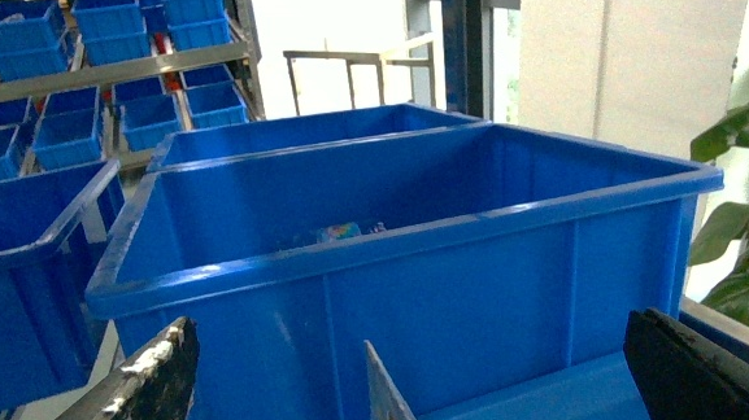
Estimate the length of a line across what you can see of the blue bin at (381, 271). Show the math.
Actual size ≈ 45.4 cm
Opposite edges: (125, 349), (718, 170)
Size in the image = √((718 − 125)² + (349 − 170)²) = 619 px
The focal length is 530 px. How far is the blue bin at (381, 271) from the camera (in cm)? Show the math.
Depth = focal length × actual size / size in the image = 530 × 45.4 / 619 = 38.9 cm
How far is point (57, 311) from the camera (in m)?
0.52
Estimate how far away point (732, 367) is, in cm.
7.9
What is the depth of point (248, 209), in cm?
65.5
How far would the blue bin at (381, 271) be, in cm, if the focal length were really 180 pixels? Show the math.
Depth = focal length × actual size / size in the image = 180 × 45.4 / 619 = 13.2 cm
